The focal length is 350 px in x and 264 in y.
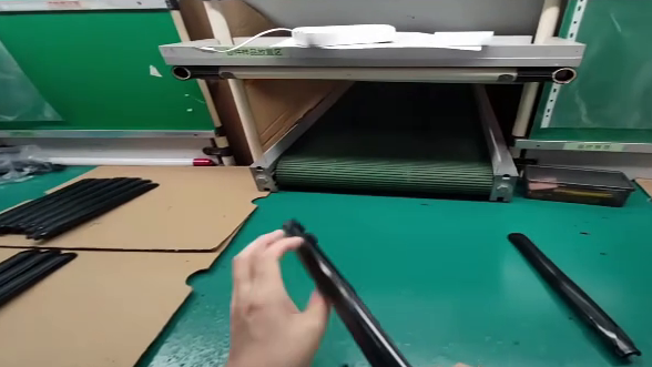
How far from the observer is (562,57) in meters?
0.433

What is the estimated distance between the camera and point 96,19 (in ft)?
2.476

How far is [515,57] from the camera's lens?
0.448 meters

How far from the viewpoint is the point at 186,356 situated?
0.425 m

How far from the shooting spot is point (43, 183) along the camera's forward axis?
1.019 metres

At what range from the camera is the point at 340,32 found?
50.1cm

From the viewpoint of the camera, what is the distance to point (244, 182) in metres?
0.818

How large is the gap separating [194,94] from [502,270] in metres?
0.762

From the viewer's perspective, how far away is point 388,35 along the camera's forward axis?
0.509 metres

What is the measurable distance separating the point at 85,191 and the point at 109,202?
3.89 inches

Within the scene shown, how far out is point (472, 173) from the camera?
61.2cm

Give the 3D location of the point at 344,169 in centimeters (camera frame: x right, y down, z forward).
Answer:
(4.0, -3.5, 68.1)

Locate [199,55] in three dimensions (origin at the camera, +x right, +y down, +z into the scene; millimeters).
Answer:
(-186, -258, 575)

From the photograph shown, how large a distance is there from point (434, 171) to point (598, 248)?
12.08 inches

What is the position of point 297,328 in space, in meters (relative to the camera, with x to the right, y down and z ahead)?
(-0.019, 0.143, 0.271)

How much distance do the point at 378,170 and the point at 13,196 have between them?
92.3 cm
